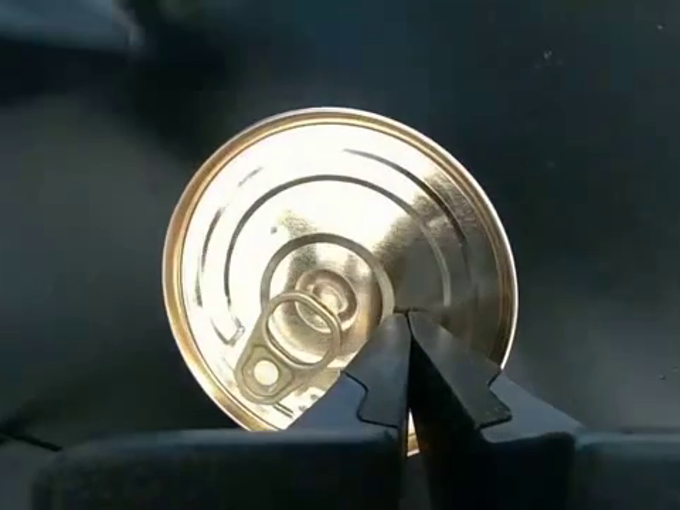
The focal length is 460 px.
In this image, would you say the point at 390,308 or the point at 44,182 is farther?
the point at 44,182

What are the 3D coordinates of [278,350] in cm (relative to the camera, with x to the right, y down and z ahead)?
(-1.6, 2.5, 12.2)

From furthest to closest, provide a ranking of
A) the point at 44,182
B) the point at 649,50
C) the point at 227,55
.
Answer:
the point at 44,182 > the point at 227,55 > the point at 649,50

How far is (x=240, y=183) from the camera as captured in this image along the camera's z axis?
121 millimetres

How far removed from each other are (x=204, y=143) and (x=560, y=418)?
0.127 m

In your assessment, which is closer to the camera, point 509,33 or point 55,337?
point 509,33

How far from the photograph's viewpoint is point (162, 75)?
0.146 metres

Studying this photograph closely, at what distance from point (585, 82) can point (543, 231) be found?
41 mm

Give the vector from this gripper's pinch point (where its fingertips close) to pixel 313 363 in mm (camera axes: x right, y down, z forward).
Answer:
(-23, 9, 12)

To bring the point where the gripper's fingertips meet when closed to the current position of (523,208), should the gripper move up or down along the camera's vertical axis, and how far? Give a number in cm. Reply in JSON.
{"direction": "up", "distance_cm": 3.2}

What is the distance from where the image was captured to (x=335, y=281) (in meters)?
0.119

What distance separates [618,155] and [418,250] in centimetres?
6.0

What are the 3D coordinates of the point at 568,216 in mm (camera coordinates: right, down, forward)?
(64, -11, 125)

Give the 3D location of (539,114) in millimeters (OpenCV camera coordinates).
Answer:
(54, -38, 122)

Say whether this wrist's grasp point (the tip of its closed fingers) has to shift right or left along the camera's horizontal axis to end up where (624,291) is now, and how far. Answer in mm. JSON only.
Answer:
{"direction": "right", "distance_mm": 64}

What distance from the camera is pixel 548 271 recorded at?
0.130 meters

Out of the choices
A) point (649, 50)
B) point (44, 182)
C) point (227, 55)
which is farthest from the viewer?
point (44, 182)

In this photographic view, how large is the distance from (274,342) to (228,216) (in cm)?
3.5

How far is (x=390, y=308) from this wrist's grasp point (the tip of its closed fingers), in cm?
1.1

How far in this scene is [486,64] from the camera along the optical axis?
0.122m

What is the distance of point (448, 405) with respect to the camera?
70 millimetres

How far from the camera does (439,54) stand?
0.125m

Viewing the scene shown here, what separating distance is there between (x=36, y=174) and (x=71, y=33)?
0.050m

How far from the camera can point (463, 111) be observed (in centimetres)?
12.6

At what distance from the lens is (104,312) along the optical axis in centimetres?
17.1

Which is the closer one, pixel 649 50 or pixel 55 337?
pixel 649 50

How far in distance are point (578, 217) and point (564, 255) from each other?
0.037 ft
